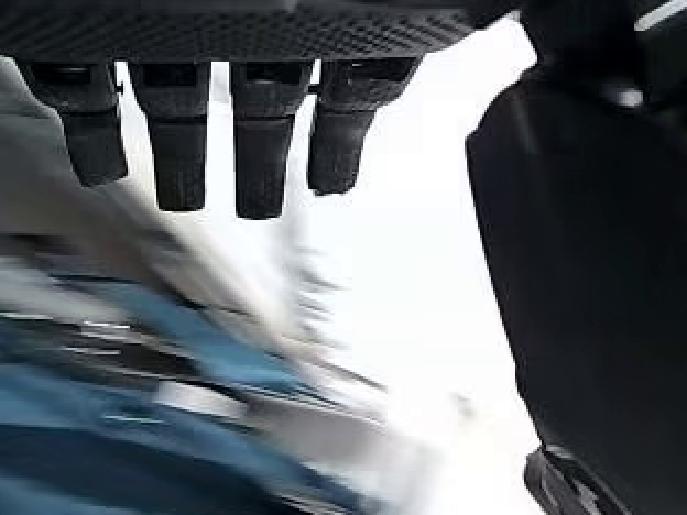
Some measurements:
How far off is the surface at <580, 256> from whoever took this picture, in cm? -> Maybe 6.7 centimetres.
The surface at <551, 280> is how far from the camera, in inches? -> It's about 2.8 inches away.
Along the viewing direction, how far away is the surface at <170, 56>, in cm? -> Approximately 8.1 centimetres.
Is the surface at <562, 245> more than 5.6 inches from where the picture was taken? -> no
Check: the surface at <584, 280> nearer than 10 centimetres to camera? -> yes
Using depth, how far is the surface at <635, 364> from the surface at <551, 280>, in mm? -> I get 11 millimetres.
